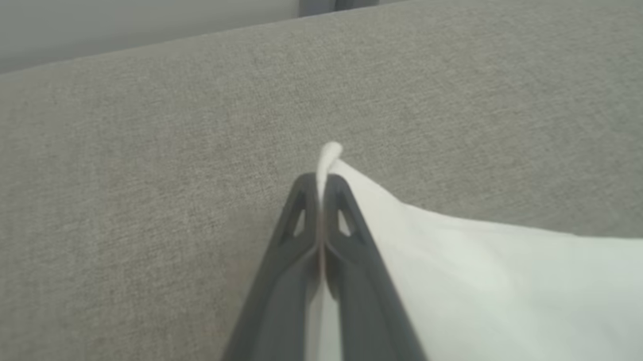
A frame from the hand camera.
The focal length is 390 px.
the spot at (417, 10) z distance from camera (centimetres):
19.9
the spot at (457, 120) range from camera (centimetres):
15.9
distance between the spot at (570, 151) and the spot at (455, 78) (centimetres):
5.7
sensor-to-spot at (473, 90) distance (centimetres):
16.9
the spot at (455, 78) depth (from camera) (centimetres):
17.2
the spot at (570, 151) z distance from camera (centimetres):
16.0
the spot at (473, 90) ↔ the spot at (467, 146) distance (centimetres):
3.2
